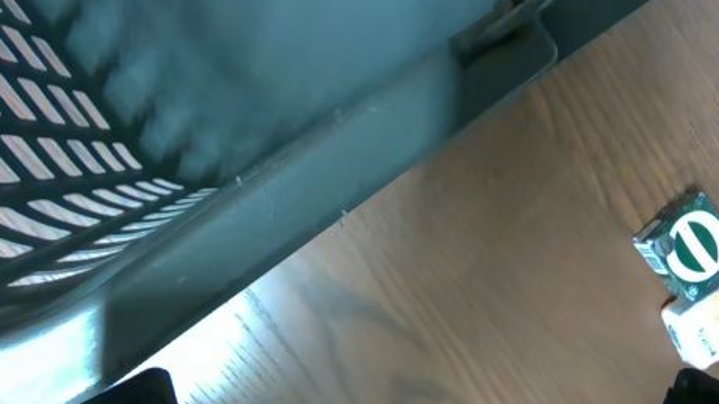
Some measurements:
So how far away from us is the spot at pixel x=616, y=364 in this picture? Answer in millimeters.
I'd estimate 393 mm.
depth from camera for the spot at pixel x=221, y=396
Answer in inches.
Depth: 14.6 in.
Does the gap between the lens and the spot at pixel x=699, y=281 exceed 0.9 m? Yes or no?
No.
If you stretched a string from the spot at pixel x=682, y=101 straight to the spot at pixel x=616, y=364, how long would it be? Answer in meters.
Estimated: 0.224 m.
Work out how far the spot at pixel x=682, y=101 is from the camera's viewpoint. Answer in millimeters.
Approximately 392 mm.
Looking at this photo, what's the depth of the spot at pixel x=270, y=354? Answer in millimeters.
The spot at pixel x=270, y=354 sits about 373 mm away.
